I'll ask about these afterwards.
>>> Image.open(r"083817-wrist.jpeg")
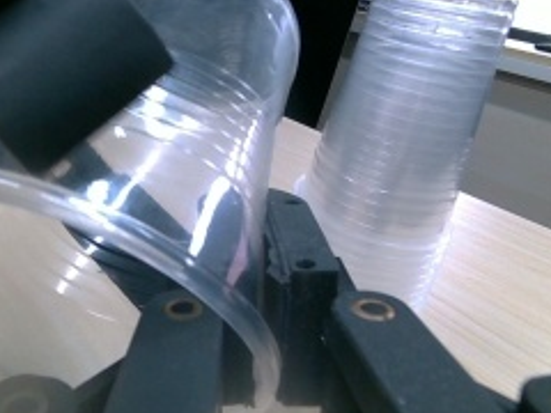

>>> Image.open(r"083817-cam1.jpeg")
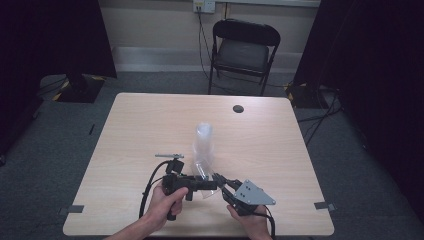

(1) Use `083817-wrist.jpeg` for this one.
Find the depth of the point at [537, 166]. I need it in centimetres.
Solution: approximately 147.4 cm
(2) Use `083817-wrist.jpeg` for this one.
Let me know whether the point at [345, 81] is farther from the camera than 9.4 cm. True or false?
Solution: true
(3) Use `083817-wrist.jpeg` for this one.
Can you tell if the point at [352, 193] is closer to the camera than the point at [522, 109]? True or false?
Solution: true
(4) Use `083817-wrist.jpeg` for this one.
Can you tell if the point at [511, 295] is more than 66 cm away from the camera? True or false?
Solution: false
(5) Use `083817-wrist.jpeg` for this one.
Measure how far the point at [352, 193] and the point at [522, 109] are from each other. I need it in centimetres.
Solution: approximately 144.0 cm
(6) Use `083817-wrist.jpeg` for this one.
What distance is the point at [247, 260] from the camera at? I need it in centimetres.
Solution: approximately 8.3 cm
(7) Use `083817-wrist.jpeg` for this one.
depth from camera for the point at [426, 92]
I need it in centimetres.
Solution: approximately 19.0 cm
